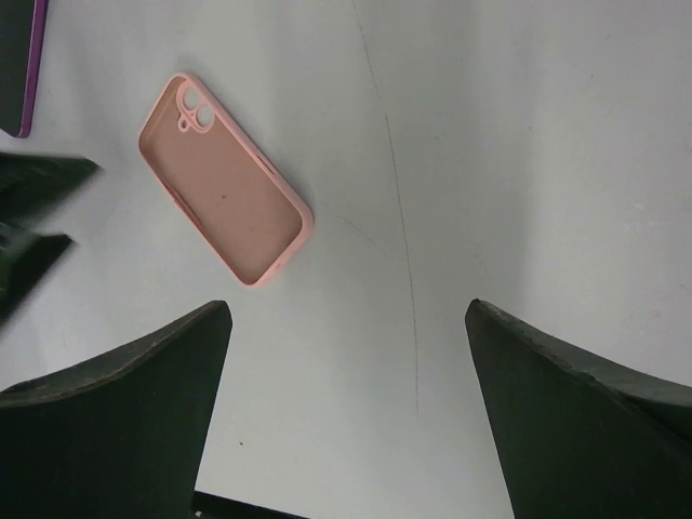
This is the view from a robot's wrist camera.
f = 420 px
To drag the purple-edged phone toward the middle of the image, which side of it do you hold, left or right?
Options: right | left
right
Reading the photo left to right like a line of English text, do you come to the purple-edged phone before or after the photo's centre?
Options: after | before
before
